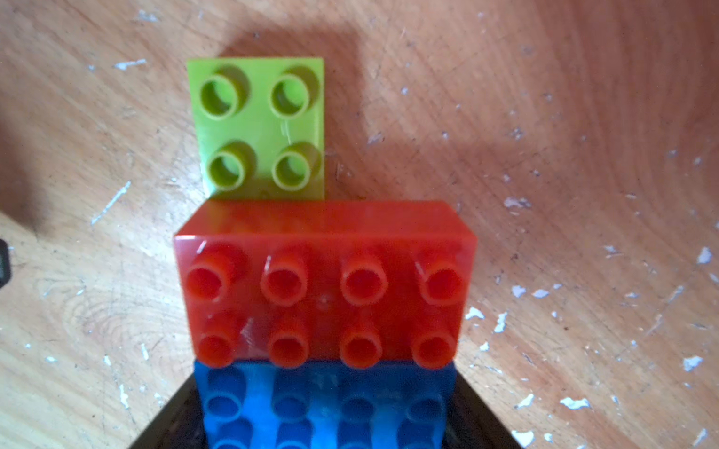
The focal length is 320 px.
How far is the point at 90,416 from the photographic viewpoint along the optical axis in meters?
0.133

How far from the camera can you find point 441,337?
0.254 feet

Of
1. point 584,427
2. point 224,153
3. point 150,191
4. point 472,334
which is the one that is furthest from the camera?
point 584,427

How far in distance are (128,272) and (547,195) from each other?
0.478ft

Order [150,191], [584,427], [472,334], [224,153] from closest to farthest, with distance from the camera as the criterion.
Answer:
[224,153]
[150,191]
[472,334]
[584,427]

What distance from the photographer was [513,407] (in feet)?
0.481

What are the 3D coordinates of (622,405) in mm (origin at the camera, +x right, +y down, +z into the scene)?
(108, 69, 150)

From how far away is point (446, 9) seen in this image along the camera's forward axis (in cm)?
8.5

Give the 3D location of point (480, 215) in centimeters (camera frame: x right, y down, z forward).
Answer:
(3.9, -0.3, 11.0)

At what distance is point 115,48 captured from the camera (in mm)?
80

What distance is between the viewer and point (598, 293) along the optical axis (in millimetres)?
126

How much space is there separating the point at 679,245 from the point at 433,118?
0.096 m

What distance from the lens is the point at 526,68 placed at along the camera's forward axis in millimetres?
93

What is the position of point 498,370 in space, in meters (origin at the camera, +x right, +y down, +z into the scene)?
(0.055, 0.054, 0.138)

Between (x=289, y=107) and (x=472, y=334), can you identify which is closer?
(x=289, y=107)

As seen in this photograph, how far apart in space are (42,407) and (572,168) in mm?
225

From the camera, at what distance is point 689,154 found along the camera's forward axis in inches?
4.24

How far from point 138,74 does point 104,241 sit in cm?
5.6

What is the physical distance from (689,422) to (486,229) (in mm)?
131

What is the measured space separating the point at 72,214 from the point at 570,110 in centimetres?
16.2

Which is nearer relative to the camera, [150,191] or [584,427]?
[150,191]

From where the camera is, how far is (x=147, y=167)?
93 millimetres
